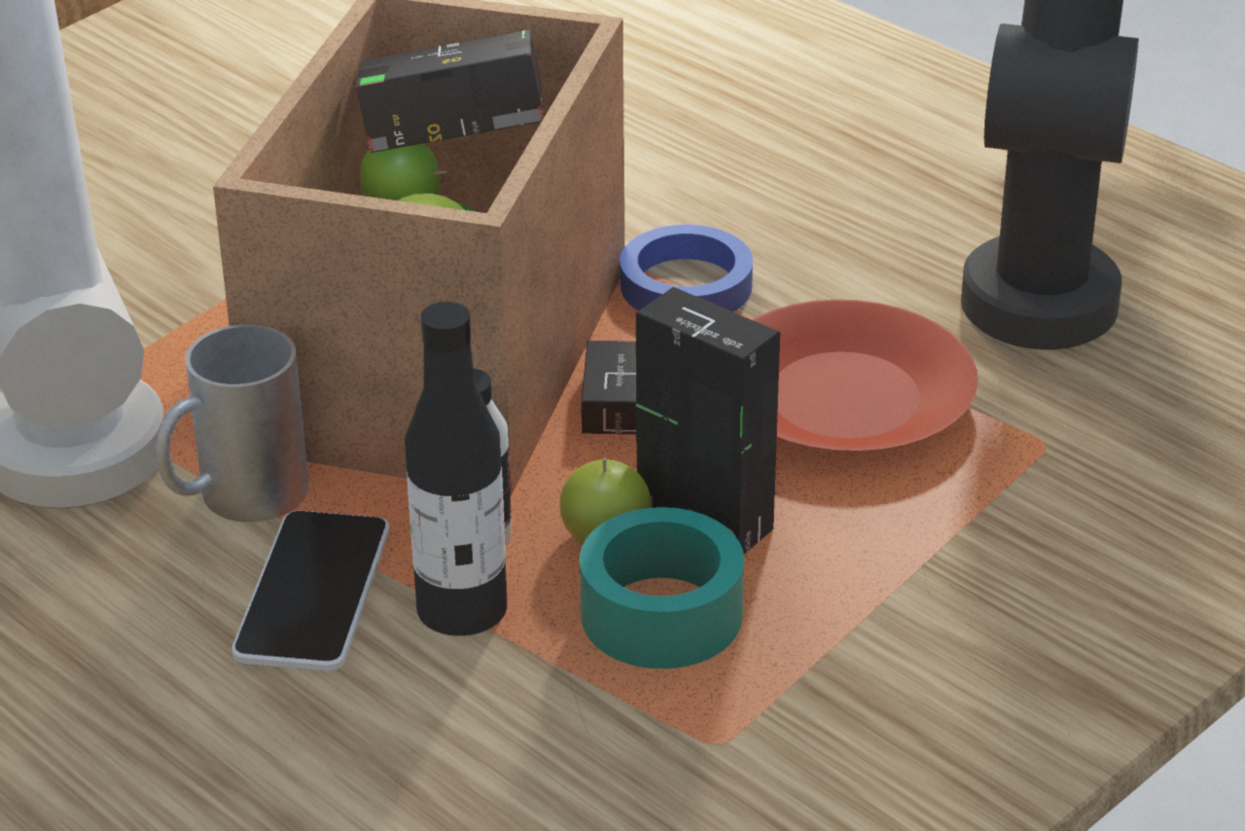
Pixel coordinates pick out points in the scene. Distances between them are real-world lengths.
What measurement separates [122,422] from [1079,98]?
71.2cm

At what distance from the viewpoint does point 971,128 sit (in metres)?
2.219

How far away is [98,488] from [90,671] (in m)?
0.174

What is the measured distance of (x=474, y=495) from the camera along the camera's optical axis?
1628 millimetres

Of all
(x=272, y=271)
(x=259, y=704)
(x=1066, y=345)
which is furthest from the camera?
(x=1066, y=345)

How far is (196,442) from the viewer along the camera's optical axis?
69.97 inches

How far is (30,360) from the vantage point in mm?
1732

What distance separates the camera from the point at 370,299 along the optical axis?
5.725ft

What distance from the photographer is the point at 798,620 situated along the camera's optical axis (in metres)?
1.702

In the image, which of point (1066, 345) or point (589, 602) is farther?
point (1066, 345)

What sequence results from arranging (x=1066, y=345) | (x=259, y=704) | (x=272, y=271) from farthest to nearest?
(x=1066, y=345) > (x=272, y=271) > (x=259, y=704)

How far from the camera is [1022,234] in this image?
1.925 m

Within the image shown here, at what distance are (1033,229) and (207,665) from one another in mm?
688

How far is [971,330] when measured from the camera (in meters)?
1.973

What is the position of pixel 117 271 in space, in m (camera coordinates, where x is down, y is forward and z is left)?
(-0.113, 2.047, 0.398)

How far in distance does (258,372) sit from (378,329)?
0.102 m

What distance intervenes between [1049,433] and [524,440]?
37.8 cm

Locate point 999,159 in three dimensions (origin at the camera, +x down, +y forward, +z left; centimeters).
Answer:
(-21.5, 217.8, -31.6)

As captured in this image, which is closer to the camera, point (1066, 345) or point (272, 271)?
point (272, 271)

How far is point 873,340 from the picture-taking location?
1.946m

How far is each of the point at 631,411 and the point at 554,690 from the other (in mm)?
276

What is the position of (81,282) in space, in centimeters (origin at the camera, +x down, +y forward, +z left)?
(-8.9, 173.9, 36.2)
